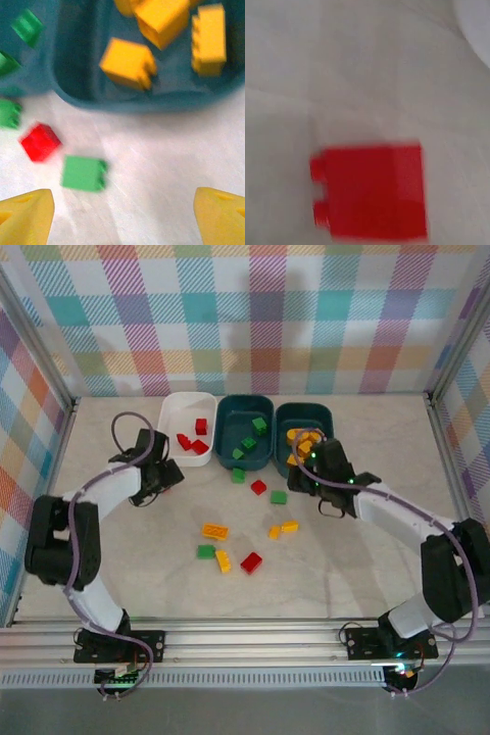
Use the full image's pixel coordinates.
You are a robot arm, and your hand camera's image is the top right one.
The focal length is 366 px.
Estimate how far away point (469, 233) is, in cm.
15.1
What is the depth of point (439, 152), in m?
0.15
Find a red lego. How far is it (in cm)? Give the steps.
Location: (371, 191)
Edges: (366, 144), (371, 241)
Apparent size = √((371 - 366)² + (241 - 144)²) = 97 px
True size ≈ 3.1 cm
Distance from the camera = focal length × true size / apparent size = 366 × 3.1 / 97 = 11.7 cm
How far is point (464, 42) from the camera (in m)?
0.15
